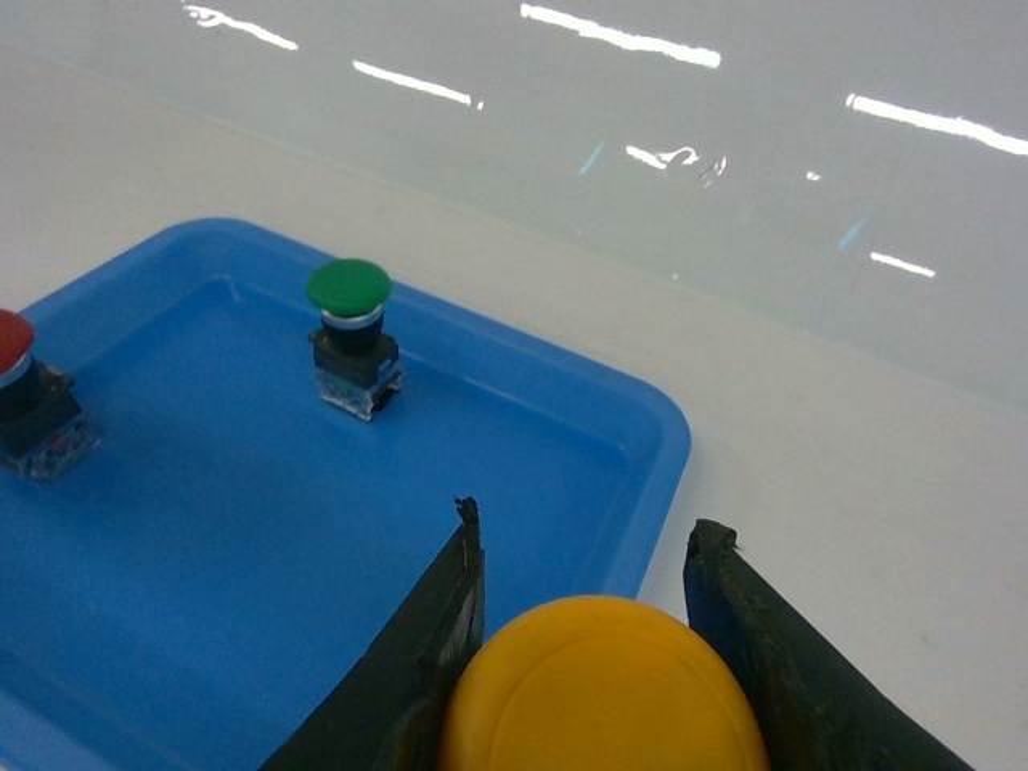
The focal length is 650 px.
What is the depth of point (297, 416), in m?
0.33
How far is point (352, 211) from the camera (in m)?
0.48
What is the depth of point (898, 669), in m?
0.28
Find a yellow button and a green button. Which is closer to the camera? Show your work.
Yellow button: at (603, 693), depth ≈ 6.9 cm
Green button: at (350, 330), depth ≈ 29.1 cm
Comparison: 6.9 < 29.1
Closer: yellow button
